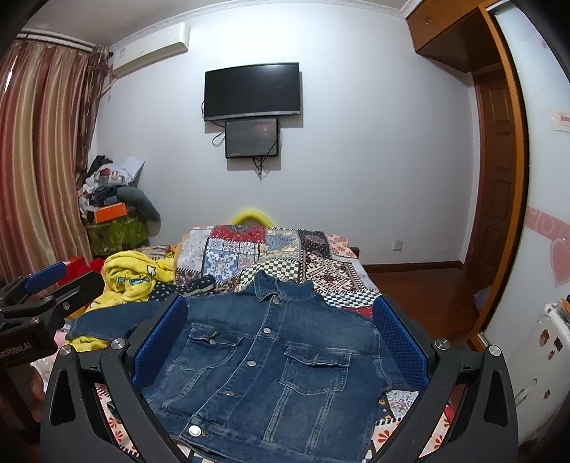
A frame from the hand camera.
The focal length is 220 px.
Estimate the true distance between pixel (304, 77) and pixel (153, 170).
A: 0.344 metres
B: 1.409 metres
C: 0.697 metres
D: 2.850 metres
B
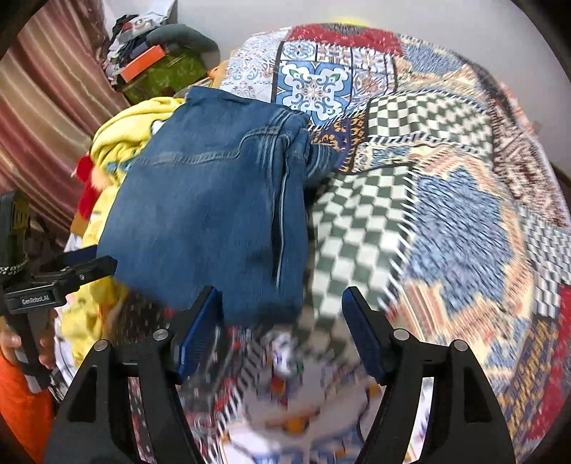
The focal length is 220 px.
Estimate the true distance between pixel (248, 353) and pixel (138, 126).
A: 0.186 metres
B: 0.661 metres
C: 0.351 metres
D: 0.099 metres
C
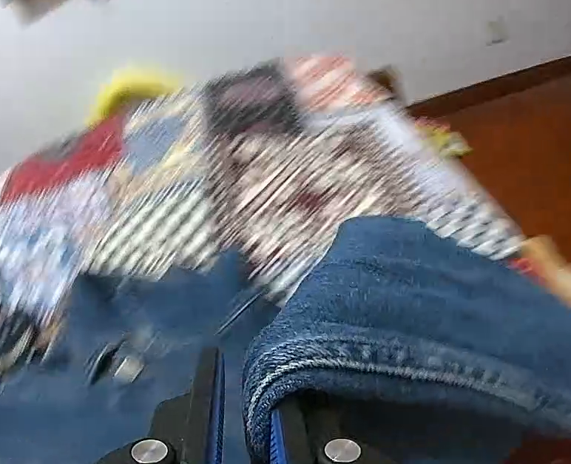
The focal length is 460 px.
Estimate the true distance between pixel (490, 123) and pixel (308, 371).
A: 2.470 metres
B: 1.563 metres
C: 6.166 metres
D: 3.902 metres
B
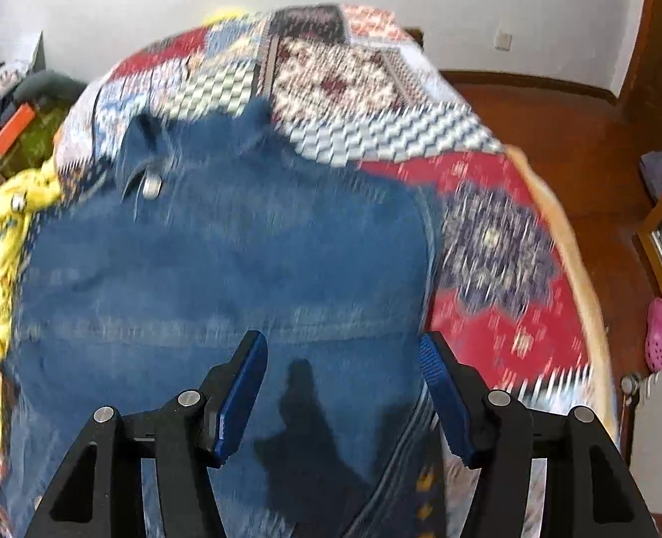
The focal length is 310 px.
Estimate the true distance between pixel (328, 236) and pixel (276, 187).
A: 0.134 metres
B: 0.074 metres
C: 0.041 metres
B
